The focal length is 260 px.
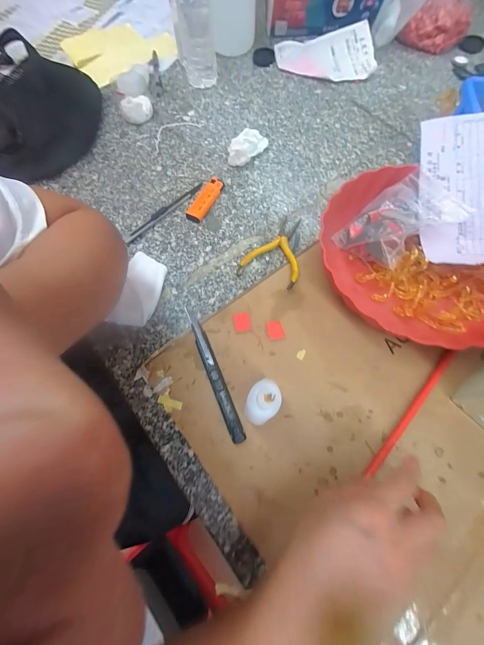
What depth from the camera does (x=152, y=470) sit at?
1.216ft

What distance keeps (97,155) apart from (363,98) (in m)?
0.494

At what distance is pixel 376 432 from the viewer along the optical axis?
0.882 feet

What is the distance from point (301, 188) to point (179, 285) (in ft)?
0.805

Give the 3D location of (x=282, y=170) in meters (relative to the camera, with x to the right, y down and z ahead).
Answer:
(0.065, -0.246, 0.413)

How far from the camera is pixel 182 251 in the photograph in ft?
1.181

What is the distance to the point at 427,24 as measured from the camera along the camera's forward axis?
1.649ft

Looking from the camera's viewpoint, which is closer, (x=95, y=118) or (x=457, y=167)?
(x=457, y=167)

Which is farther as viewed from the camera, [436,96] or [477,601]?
[436,96]

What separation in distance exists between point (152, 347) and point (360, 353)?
248 mm

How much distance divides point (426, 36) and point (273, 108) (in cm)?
36.0

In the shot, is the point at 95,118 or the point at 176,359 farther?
the point at 95,118

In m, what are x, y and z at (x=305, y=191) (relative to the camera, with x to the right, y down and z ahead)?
(0.099, -0.203, 0.398)

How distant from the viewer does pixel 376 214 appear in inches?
13.02

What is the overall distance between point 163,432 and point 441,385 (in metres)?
0.310

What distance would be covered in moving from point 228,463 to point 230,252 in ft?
0.853

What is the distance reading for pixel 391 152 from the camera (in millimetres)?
429

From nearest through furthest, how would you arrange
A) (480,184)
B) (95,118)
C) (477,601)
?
(477,601) → (480,184) → (95,118)

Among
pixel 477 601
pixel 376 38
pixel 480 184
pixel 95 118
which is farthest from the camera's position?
pixel 376 38

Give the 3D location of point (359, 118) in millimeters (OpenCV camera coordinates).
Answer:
(210, -364, 459)

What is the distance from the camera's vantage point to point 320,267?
342mm

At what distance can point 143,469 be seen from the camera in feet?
1.218

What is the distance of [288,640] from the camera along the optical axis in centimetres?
15.8
